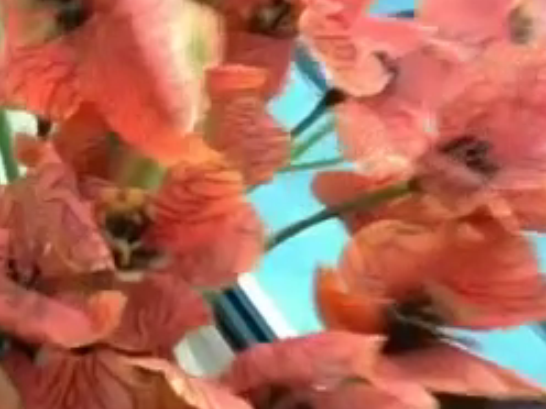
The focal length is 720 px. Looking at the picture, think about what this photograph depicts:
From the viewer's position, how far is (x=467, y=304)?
0.10 m

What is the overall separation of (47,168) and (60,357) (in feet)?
0.07

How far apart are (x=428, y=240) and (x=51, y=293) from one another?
0.05 metres

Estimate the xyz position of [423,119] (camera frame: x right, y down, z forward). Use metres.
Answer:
(0.020, -0.012, 0.107)

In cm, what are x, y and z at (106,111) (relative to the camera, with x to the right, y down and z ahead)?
(-2.0, -1.1, 8.5)

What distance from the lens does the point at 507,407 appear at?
0.09 m

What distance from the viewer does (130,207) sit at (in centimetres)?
8.8

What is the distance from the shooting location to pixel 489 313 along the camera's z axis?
0.329 feet

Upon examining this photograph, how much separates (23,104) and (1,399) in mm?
36

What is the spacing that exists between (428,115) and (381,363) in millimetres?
36

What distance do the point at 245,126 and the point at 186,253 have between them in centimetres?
2.3

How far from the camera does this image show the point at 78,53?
8.4cm

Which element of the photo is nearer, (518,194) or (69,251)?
(69,251)

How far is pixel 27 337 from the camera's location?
3.08 inches

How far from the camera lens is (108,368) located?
0.08 metres

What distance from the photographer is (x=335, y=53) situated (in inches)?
4.28

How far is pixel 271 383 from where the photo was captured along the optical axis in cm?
8.9

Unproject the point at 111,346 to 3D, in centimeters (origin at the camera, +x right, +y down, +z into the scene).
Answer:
(-1.9, 1.7, 8.4)

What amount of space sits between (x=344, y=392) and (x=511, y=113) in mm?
47
